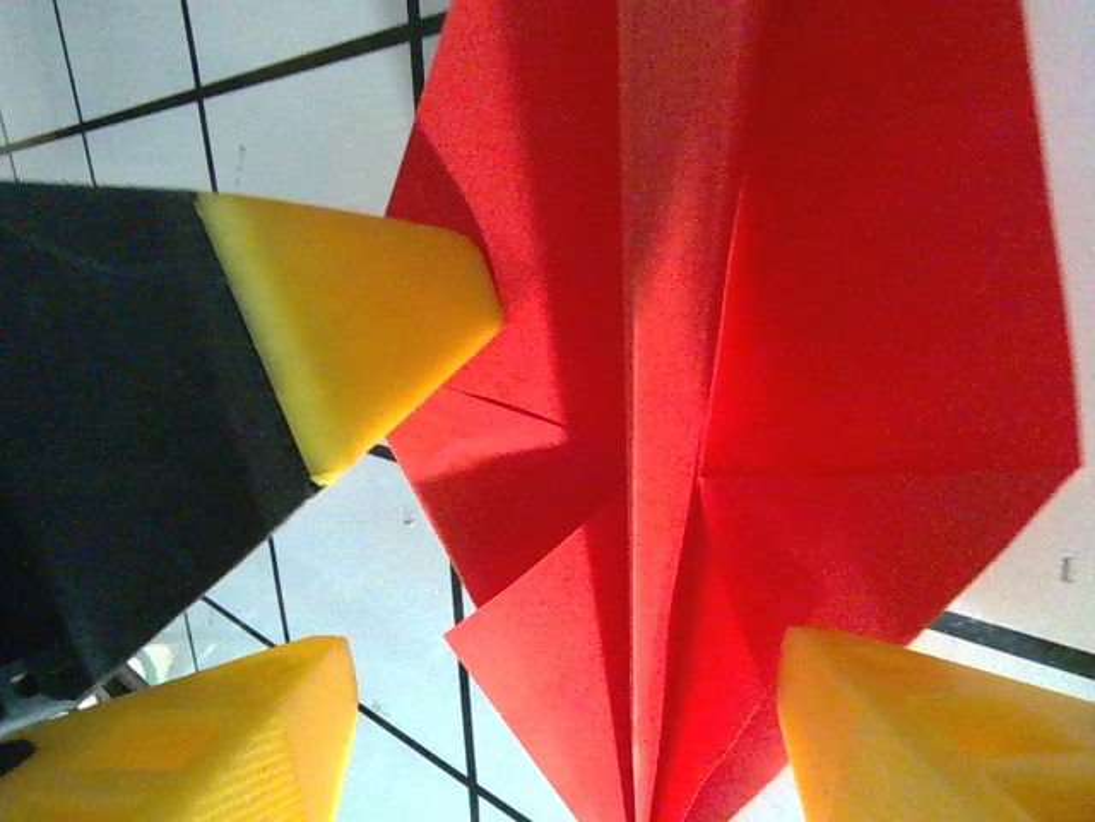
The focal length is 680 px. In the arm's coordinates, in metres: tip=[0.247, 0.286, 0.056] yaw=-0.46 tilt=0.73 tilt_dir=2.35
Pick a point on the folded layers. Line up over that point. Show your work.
Folded layers: at (685, 428)
Where the gripper would land: (673, 585)
Error right in the image ≈ 0.001 m
Error up in the image ≈ 0.028 m
Image right, in the arm's axes = (cos(yaw), sin(yaw)) = (cos(-0.46), sin(-0.46)) = (0.896, -0.444)
Image up, in the arm's axes = (-sin(yaw), cos(yaw)) = (0.444, 0.896)
Move = error right × image right + error up × image up = 0.001 × (0.896, -0.444) + 0.028 × (0.444, 0.896) = (0.013, 0.025) m
Goal = tip + move = (0.247, 0.286) + (0.013, 0.025) = (0.260, 0.311) m
Distance to move = √(0.013² + 0.025²) = 0.028 m
Lined up before moving (within 0.02 m)? 0.028 ≥ 0.02, so no
